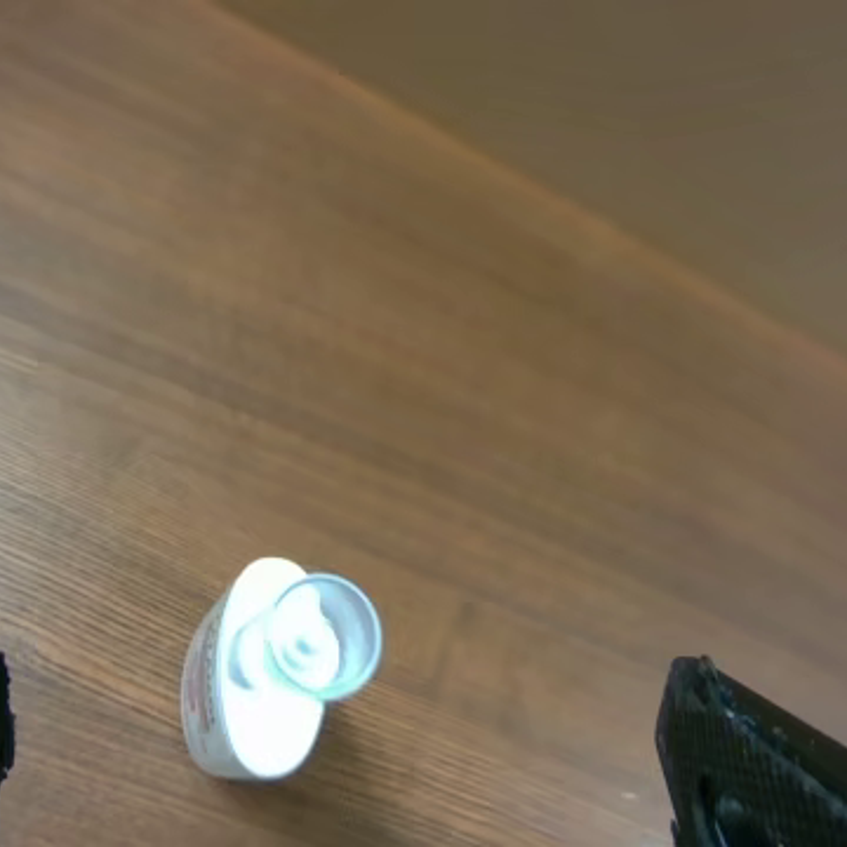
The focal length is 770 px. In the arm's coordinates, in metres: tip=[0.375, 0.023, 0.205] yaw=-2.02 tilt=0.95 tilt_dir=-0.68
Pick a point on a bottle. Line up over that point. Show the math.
Bottle: at (283, 655)
Where the gripper would land: (150, 762)
Error right in the picture ≈ 0.016 m
Error up in the picture ≈ 0.020 m
Picture right, in the arm's axes = (cos(yaw), sin(yaw)) = (cos(-2.02), sin(-2.02)) = (-0.434, -0.901)
Picture up, in the arm's axes = (-sin(yaw), cos(yaw)) = (0.901, -0.434)
Move = error right · picture right + error up · picture up = 0.016 · (-0.434, -0.901) + 0.020 · (0.901, -0.434) = (0.011, -0.023) m
New position = tip + move = (0.375, 0.023) + (0.011, -0.023) = (0.386, 0.000) m
Length of the move = √(0.011² + (-0.023)²) = 0.025 m
Already lined up (within 0.02 m)? 0.025 ≥ 0.02, so no
